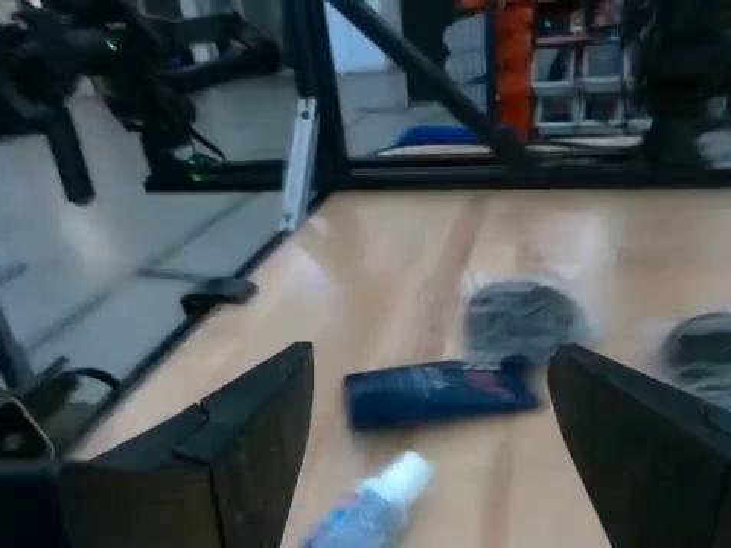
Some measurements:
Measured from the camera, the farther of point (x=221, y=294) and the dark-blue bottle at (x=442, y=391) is point (x=221, y=294).
